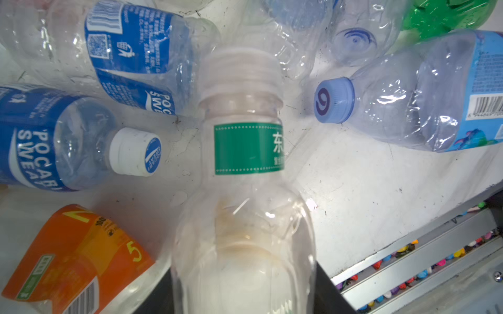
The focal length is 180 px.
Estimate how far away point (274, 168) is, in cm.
7.2
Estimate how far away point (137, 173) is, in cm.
11.9
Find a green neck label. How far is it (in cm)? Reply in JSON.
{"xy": [248, 148], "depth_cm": 6.8}
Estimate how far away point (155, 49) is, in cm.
10.2
